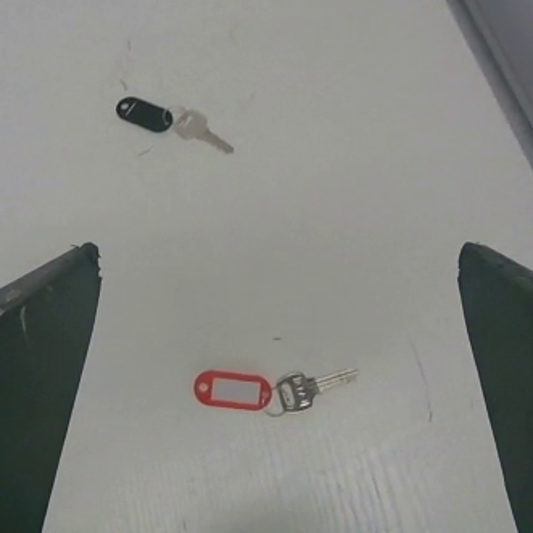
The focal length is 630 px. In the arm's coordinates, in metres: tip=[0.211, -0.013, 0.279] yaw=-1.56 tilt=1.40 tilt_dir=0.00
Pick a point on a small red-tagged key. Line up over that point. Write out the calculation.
Small red-tagged key: pixel (218, 388)
Going straight down, the gripper lands at: (274, 429)
Offset right in the image ~ -0.035 m
Offset up in the image ~ 0.023 m
Image right, in the arm's axes = (cos(yaw), sin(yaw)) = (cos(-1.56), sin(-1.56)) = (0.011, -1.000)
Image up, in the arm's axes = (-sin(yaw), cos(yaw)) = (1.000, 0.011)
Move = offset right * image right + offset up * image up = -0.035 * (0.011, -1.000) + 0.023 * (1.000, 0.011) = (0.023, 0.035) m
Goal = tip + move = (0.211, -0.013) + (0.023, 0.035) = (0.234, 0.022) m
Length of the move = sqrt(0.023**2 + 0.035**2) = 0.042 m
Already lined up (within 0.02 m)? 0.042 >= 0.02, so no
